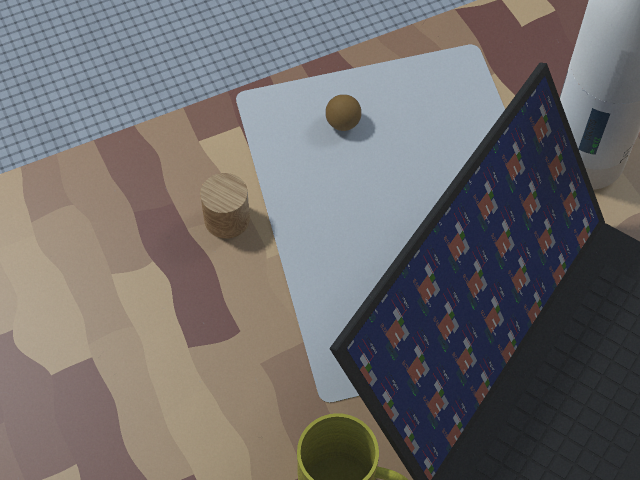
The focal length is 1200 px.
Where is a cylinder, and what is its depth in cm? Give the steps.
Location: (225, 205)
Edge pixels: (222, 173), (227, 237)
Size in pixels = √((227 - 222)² + (237 - 173)²) = 64 px
Actual size ≈ 6.7 cm
Depth = focal length · actual size / size in pixels = 1200 · 6.7 / 64 = 125.6 cm
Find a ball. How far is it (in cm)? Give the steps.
Location: (343, 112)
Edge pixels: (331, 100), (355, 124)
Size in pixels = √((355 - 331)² + (124 - 100)²) = 34 px
Actual size ≈ 3.8 cm
Depth = focal length · actual size / size in pixels = 1200 · 3.8 / 34 = 134.1 cm
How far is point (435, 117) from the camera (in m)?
1.330
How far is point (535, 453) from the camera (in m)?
1.124
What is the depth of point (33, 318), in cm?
120.5
